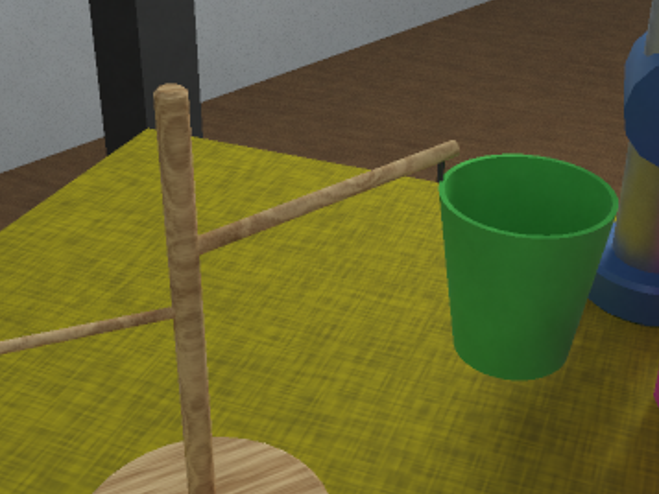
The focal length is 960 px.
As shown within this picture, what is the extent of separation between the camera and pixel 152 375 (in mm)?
663

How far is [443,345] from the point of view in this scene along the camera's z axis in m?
0.688

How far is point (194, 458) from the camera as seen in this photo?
0.499 metres

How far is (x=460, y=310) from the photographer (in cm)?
49.7

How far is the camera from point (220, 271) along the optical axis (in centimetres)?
77.1

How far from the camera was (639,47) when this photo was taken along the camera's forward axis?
0.677 meters

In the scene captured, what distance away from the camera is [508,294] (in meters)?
0.467
